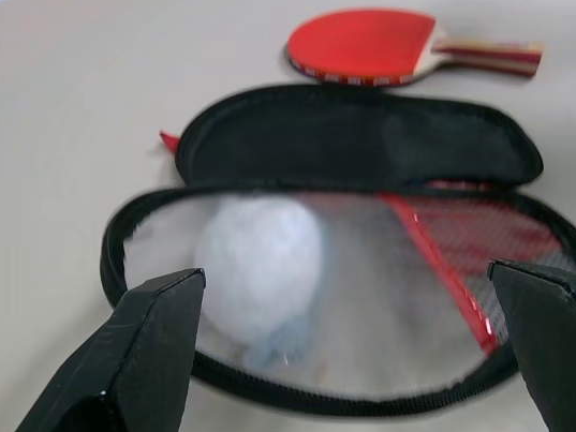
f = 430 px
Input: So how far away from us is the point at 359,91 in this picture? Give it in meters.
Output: 0.369 metres
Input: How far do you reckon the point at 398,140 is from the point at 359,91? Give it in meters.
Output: 0.073 metres
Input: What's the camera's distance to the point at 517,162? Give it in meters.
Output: 0.294 metres
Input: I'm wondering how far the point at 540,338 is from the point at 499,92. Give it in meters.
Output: 0.337 metres
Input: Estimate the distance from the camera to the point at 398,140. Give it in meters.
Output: 0.322 metres
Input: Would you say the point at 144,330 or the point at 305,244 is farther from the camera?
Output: the point at 305,244
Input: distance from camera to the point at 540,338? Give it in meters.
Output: 0.081 metres
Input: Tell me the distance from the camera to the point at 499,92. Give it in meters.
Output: 0.360 metres
